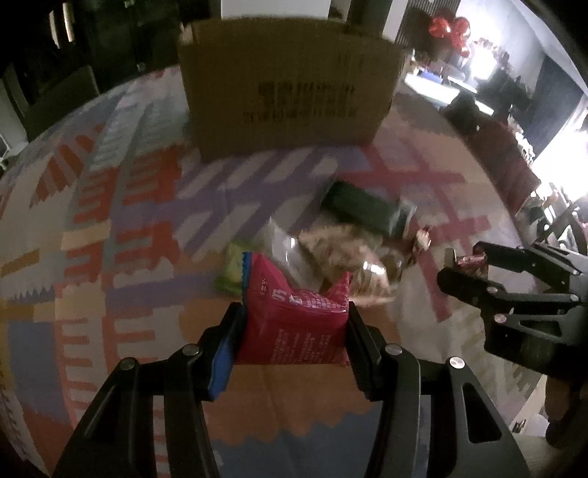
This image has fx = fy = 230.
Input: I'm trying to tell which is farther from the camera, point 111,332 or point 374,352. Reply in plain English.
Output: I think point 111,332.
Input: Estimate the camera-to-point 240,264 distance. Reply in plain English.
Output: The camera is 18.5 centimeters from point 240,264.
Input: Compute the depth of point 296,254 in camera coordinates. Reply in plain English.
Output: That's 18.2 centimeters.
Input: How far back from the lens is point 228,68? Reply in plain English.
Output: 13.9 centimeters from the camera.
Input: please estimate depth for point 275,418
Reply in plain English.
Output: It's 14.4 centimeters away.
